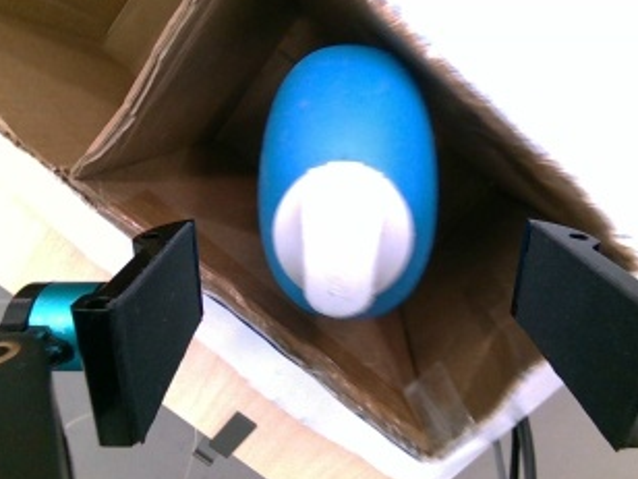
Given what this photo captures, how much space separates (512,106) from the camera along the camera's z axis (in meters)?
0.28

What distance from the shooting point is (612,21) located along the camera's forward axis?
259mm

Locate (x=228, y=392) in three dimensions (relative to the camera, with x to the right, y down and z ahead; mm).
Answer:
(-73, 125, 365)

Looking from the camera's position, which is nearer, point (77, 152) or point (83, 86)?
point (77, 152)

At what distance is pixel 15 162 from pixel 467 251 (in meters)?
0.31

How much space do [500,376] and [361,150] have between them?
4.12 inches

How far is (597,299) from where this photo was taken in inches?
3.12

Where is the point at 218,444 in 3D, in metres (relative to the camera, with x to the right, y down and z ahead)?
(-0.086, 0.175, 0.382)

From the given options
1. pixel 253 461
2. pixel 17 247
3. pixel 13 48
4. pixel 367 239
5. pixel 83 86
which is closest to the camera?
pixel 367 239

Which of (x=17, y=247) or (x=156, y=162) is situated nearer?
(x=156, y=162)

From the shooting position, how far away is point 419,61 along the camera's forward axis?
129mm

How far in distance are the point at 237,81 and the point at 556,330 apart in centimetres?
19.9

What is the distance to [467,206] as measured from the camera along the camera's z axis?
0.28 m

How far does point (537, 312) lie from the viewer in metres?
0.10

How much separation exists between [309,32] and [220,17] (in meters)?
0.13

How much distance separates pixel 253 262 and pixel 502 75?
197 millimetres

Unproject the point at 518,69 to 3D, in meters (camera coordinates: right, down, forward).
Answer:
(0.121, -0.103, 0.270)

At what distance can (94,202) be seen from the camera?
5.42 inches

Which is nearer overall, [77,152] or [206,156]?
[77,152]

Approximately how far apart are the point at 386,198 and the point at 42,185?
310 mm

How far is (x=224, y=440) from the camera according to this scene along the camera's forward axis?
14.98 inches

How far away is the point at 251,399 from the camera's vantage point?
36.6 cm

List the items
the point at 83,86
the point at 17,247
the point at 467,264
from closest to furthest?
the point at 83,86, the point at 467,264, the point at 17,247
